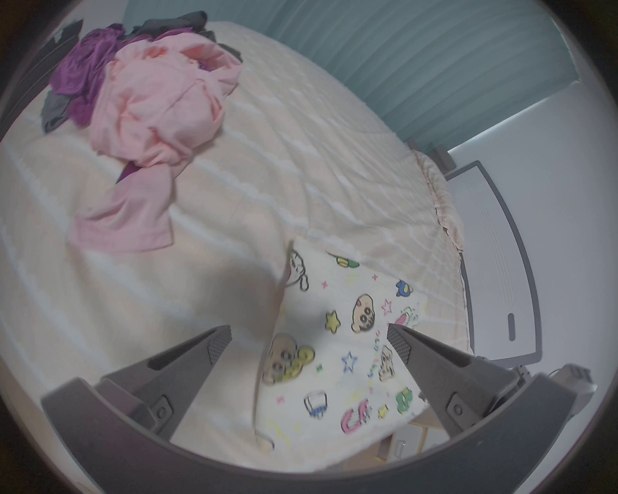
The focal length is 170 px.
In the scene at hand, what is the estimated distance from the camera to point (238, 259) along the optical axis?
0.16 metres

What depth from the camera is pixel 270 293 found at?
162 mm

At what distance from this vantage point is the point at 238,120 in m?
0.21

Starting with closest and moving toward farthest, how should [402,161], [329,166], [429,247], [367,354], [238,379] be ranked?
[238,379] < [367,354] < [329,166] < [429,247] < [402,161]

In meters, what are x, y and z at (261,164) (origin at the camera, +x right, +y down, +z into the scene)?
(-0.064, -0.113, 0.211)

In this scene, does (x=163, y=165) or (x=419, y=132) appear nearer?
(x=163, y=165)

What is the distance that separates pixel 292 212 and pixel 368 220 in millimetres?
172

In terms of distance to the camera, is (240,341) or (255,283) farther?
(255,283)

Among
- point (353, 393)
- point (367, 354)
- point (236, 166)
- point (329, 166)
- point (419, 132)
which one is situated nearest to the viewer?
point (353, 393)

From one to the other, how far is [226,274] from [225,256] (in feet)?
0.06

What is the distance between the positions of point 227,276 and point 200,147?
6.42 inches

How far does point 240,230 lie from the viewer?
16.8cm

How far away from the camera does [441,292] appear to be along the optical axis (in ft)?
1.57

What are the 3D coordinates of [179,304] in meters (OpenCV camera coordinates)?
(-0.108, 0.048, 0.115)

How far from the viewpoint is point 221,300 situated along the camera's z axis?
0.445 ft

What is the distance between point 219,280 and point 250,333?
57 mm

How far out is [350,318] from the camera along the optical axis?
0.546 ft

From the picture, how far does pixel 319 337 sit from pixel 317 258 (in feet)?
0.25

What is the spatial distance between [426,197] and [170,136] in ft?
3.24

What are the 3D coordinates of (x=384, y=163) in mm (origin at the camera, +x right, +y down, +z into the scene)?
(260, -281, 498)

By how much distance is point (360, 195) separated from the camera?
1.064 feet

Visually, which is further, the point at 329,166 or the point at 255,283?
the point at 329,166

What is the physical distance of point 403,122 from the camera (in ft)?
3.59
